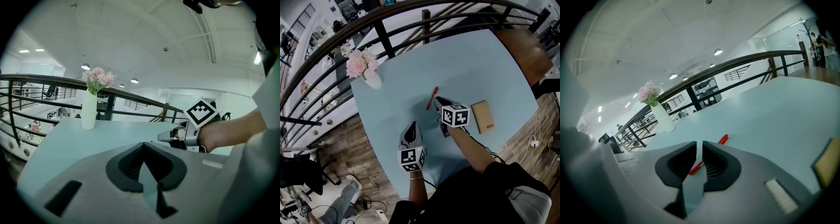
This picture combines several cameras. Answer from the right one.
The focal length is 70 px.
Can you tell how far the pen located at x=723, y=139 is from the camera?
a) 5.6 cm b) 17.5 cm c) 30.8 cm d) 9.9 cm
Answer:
b
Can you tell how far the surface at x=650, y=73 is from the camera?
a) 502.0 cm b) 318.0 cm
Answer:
b
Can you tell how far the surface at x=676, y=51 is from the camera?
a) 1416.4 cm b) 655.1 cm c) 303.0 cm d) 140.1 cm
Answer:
c
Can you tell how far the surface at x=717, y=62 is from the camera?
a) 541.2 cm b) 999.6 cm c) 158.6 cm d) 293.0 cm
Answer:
a
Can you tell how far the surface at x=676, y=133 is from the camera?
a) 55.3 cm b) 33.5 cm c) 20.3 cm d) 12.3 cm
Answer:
b
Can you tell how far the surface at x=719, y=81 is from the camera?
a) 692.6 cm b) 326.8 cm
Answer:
a
